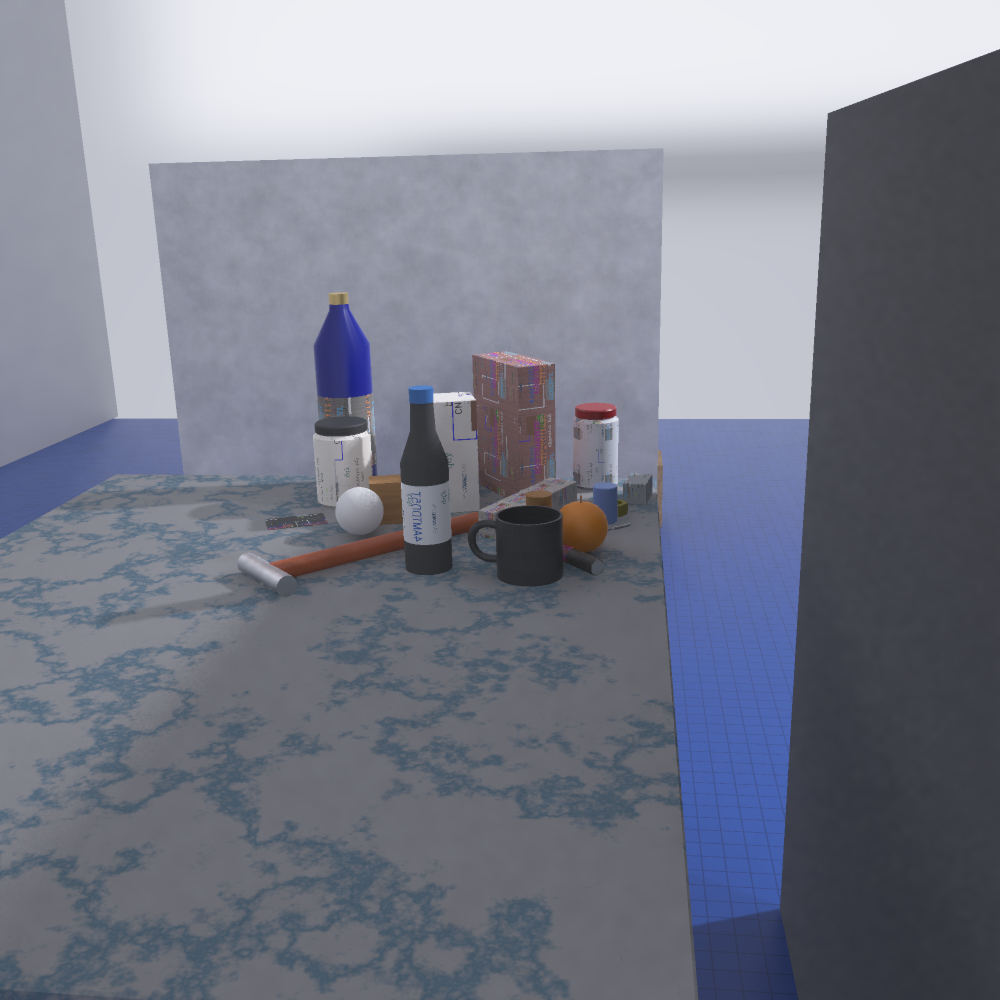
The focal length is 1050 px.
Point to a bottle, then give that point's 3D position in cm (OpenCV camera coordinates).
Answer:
[425,491], at (-9.1, -1.0, 128.1)

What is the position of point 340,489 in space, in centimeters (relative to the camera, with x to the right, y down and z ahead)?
(-24.0, -1.6, 158.1)

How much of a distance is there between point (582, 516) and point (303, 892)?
71.4 cm

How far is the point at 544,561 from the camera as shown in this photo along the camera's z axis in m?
1.26

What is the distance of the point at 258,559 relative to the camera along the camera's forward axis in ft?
4.28

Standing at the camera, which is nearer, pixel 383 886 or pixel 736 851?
pixel 383 886

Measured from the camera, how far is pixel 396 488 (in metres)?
1.50

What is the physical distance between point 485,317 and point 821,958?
3.958 ft

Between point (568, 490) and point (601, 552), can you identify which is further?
point (568, 490)

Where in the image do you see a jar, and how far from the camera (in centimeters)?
[341,457], 156.7 centimeters

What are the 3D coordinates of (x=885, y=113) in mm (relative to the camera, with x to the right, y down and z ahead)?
(436, -437, 1189)

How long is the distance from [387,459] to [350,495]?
2.084 ft

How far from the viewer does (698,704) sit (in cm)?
269.8

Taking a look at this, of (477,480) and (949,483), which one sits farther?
(477,480)

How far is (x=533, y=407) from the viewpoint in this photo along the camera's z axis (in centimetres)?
156.0

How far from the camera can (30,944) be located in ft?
2.22

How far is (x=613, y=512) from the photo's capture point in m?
1.49

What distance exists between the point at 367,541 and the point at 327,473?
246 mm

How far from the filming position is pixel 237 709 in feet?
3.22
